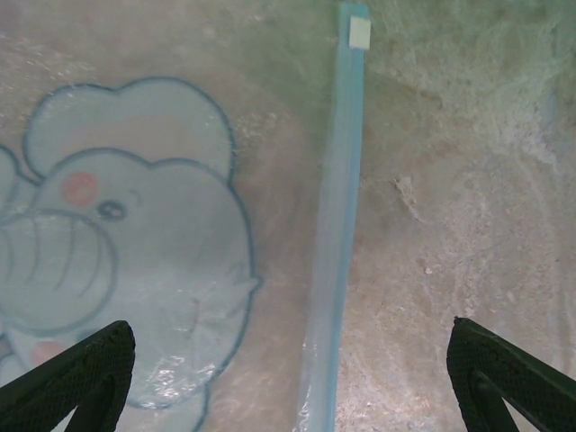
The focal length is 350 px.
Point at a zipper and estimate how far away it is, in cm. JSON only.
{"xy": [333, 225], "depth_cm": 16.7}
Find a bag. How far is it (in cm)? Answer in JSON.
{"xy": [117, 225], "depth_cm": 15.6}
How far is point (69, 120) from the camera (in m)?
0.155
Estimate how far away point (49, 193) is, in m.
0.153
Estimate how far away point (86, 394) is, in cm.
7.5
